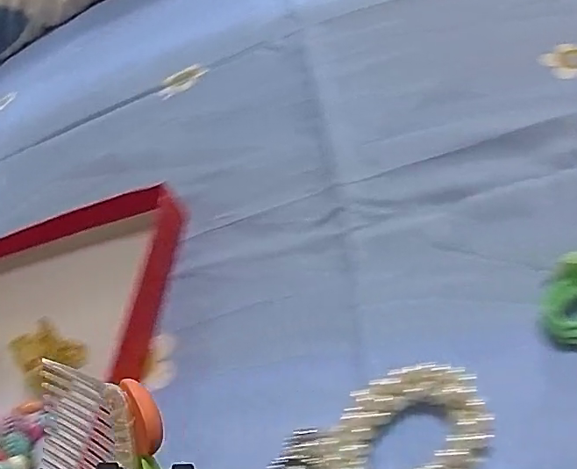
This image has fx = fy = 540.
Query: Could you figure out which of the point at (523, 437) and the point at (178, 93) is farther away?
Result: point at (178, 93)
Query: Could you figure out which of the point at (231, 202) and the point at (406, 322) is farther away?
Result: point at (231, 202)
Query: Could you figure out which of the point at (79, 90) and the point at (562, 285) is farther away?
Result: point at (79, 90)
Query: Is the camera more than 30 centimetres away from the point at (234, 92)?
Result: Yes
